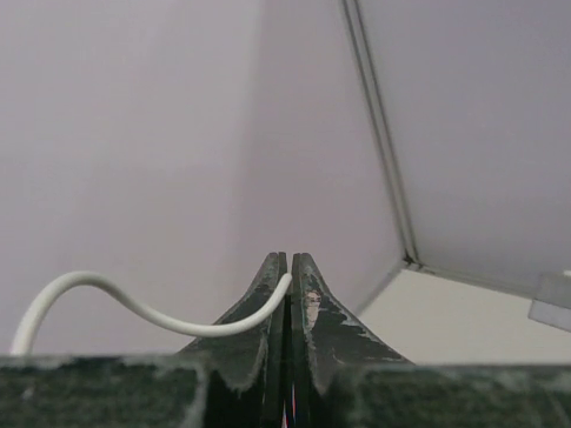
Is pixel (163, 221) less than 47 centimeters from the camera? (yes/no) No
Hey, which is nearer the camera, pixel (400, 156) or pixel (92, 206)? Pixel (92, 206)
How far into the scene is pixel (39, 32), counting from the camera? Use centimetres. 58.1 centimeters
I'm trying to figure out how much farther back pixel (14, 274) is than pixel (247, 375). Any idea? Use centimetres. 53.6 centimeters
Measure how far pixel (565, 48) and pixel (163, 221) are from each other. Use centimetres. 63.8 centimeters
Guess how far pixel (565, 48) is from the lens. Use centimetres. 72.6 centimeters
